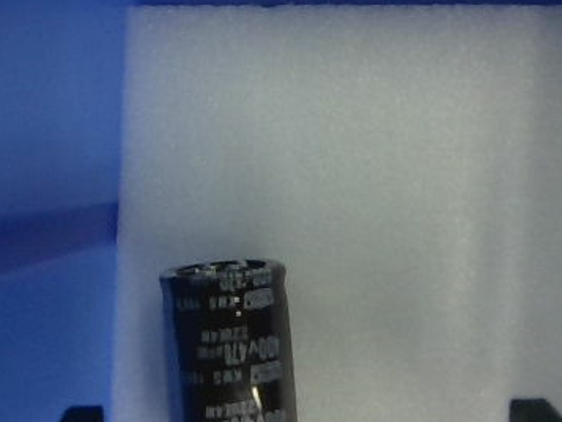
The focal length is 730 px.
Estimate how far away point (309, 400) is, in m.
0.208
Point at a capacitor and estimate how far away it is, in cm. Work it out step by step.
Position in the image: (232, 396)
Edges: (169, 388), (293, 379)
Size in pixels = √((293 - 169)² + (388 - 379)²) = 124 px
Physical size ≈ 3.3 cm
Depth = focal length · physical size / size in pixels = 730 · 3.3 / 124 = 19.4 cm
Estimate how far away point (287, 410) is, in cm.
19.1
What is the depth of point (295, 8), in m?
0.209
